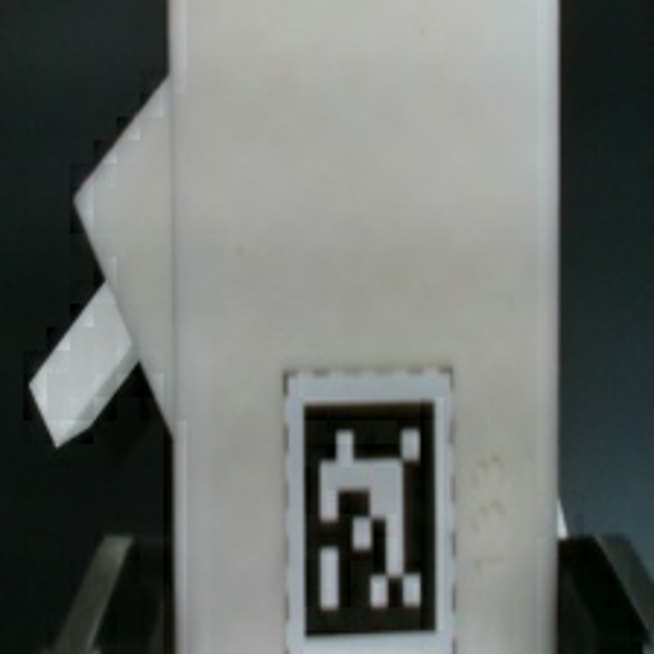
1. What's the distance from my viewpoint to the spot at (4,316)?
234 millimeters
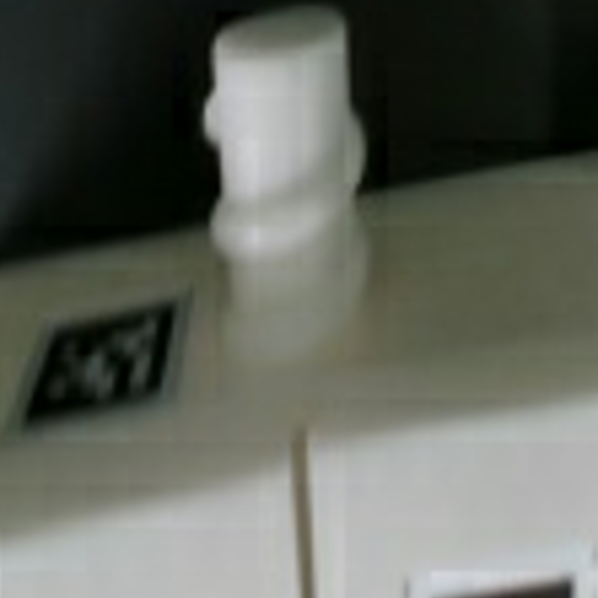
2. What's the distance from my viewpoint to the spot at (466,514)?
112 millimeters
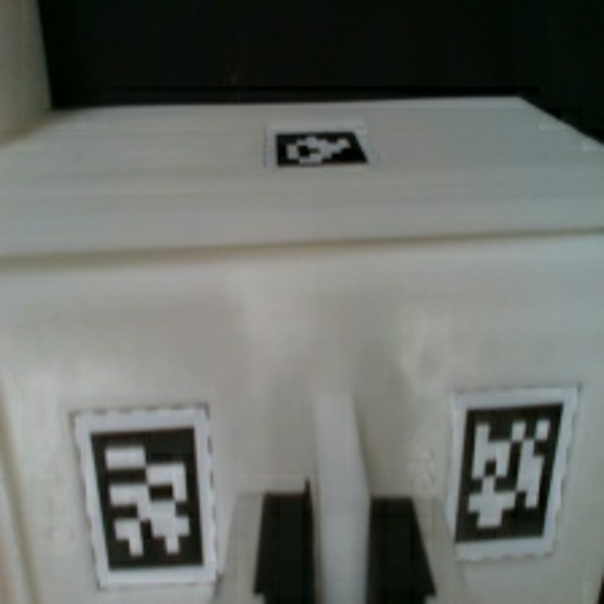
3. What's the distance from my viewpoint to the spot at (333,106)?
124 millimeters
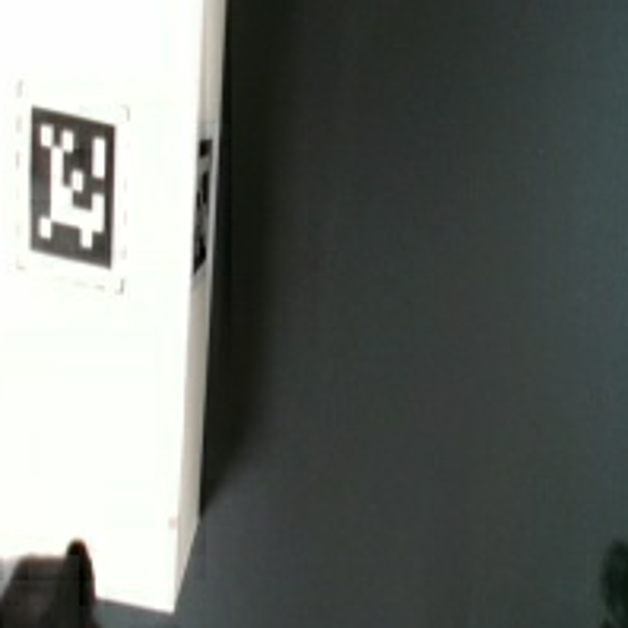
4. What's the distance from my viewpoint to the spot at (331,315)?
156 millimeters
